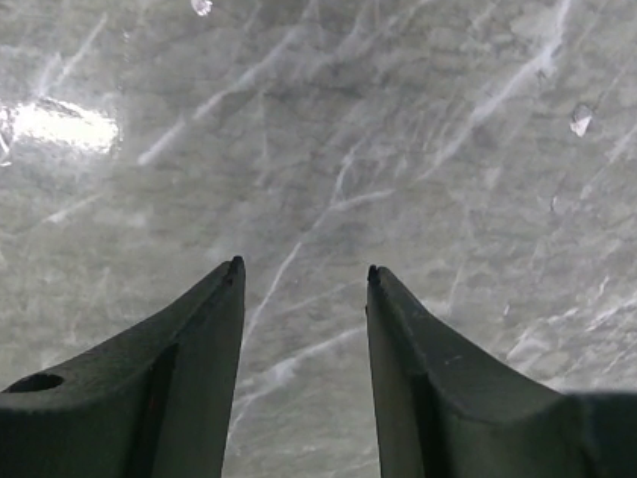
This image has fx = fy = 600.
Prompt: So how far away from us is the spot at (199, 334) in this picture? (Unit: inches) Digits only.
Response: 4.0

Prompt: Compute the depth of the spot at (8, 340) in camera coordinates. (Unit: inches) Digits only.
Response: 10.5

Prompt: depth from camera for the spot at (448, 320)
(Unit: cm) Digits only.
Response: 31.3

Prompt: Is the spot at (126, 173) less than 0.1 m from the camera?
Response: No.

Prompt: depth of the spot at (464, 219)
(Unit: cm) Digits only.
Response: 28.3

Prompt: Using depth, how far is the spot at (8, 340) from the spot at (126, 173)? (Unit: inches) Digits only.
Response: 3.8

